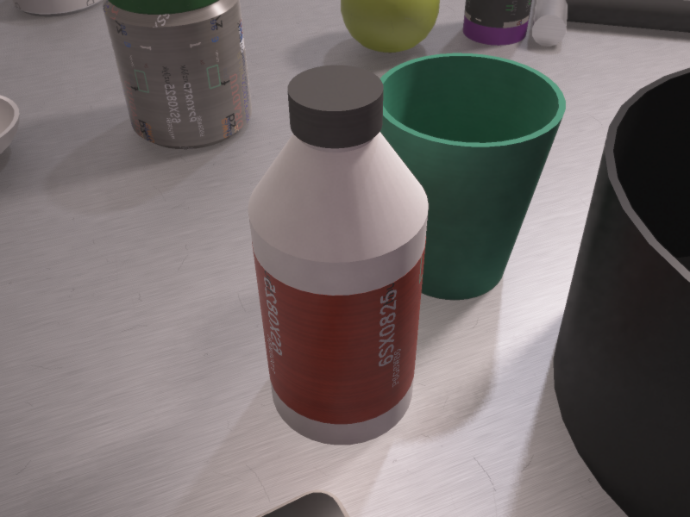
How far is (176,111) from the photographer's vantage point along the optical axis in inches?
17.29

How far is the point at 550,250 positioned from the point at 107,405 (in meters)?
0.241

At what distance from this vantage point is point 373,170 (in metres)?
0.224

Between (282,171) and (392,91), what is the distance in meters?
0.123

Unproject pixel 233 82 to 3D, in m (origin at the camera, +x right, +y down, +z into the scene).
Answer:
(-0.072, -0.113, 0.448)

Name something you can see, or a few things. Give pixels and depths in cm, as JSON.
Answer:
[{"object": "bottle", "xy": [339, 262], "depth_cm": 22.5}]

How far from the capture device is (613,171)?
0.241 metres

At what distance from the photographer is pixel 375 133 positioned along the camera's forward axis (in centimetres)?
22.0

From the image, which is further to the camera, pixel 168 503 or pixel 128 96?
pixel 128 96

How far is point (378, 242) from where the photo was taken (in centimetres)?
22.6

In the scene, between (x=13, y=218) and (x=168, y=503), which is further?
(x=13, y=218)

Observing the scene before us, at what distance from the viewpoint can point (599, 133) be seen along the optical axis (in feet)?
1.555

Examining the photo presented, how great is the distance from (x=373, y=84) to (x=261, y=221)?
5.8 cm

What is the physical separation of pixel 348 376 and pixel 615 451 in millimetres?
103

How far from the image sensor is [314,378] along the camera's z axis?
0.266 metres

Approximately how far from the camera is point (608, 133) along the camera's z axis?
10.20 inches

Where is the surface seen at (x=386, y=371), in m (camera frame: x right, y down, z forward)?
(0.016, 0.044, 0.270)

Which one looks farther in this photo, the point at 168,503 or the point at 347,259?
the point at 168,503
